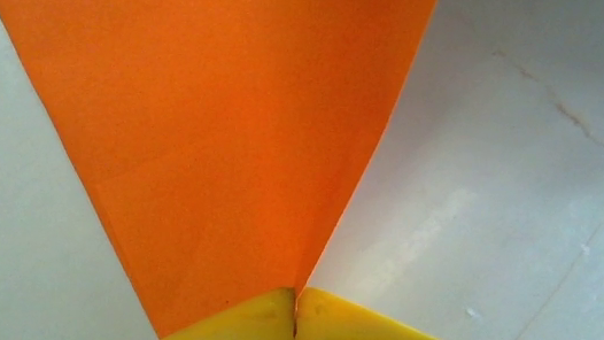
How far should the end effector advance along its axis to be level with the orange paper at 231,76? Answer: 3.3 centimeters in the pointing direction.
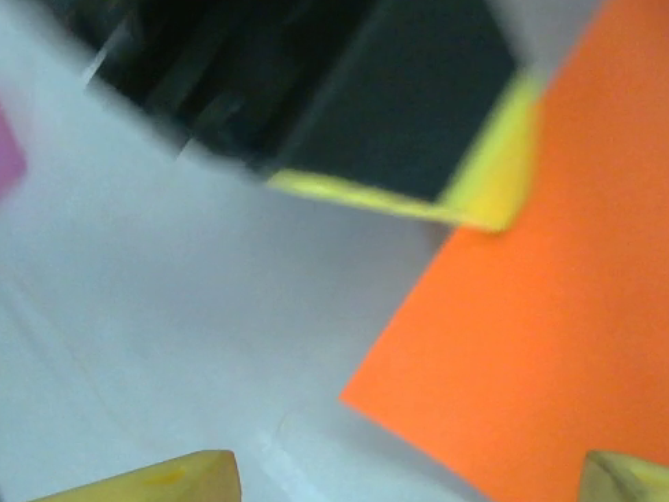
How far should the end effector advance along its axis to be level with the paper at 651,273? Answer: 6.1 centimeters in the pointing direction.
